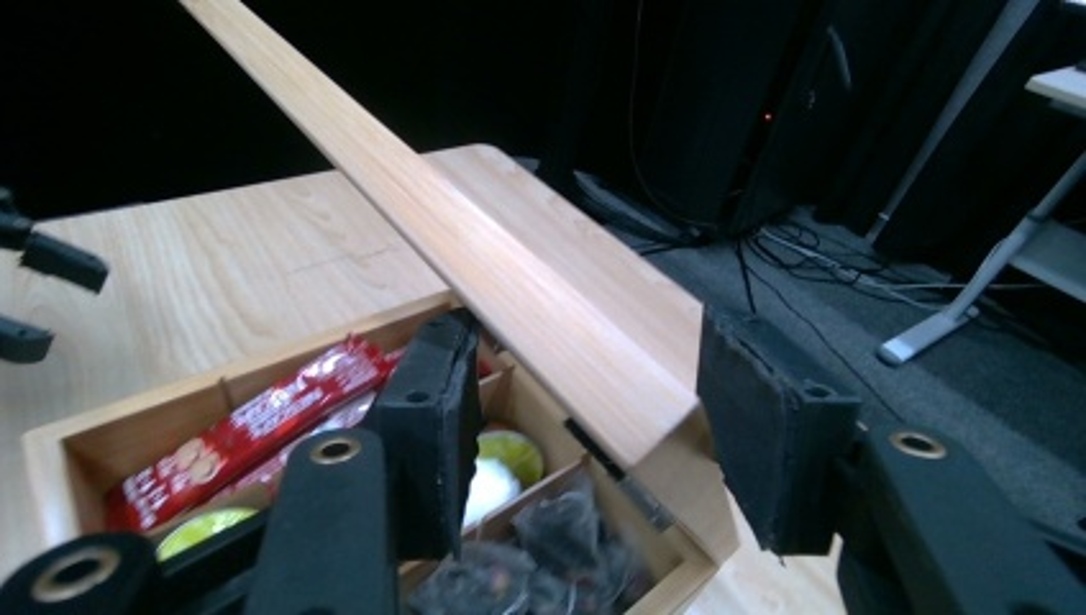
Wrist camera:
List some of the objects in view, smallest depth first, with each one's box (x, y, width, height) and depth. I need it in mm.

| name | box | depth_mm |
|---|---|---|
| wooden box | [23, 295, 710, 317] | 253 |
| dark plastic bag | [512, 474, 126, 141] | 257 |
| red snack package | [105, 336, 284, 194] | 270 |
| white ball | [464, 459, 56, 69] | 279 |
| white metal desk | [879, 67, 207, 299] | 1474 |

